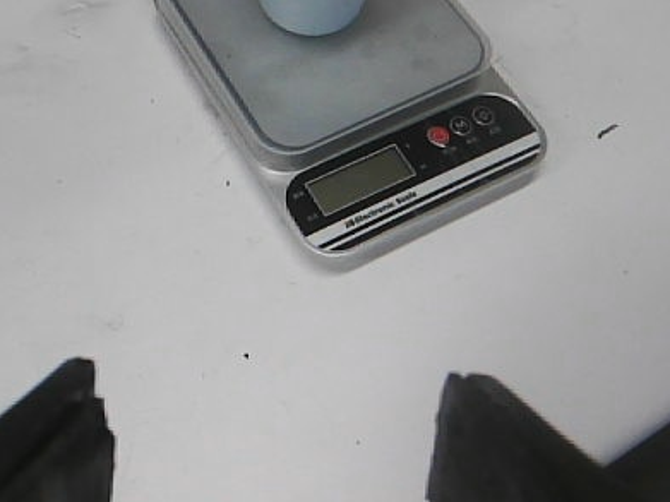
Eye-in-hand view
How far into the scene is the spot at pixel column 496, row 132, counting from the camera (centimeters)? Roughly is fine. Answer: About 45cm.
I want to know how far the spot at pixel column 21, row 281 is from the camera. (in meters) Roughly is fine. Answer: Depth: 0.40m.
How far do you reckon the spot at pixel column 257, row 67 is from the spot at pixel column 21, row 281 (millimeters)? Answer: About 160mm apart.
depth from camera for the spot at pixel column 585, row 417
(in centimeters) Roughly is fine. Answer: Roughly 40cm.
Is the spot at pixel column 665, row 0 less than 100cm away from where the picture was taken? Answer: yep
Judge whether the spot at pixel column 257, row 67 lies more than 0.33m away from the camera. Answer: yep
